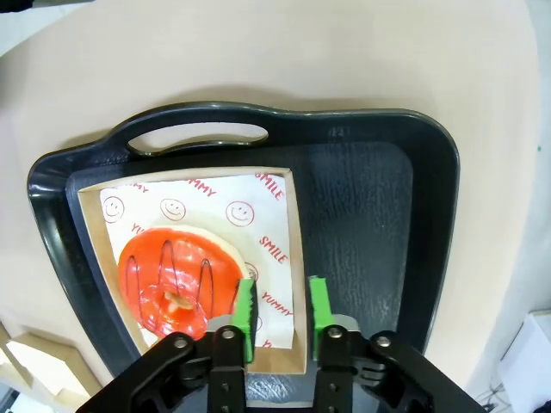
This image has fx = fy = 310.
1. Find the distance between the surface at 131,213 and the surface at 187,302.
0.068 m
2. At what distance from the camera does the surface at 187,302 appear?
0.176 m
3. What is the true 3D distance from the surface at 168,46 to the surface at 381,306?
0.228 m
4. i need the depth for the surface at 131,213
0.188 m
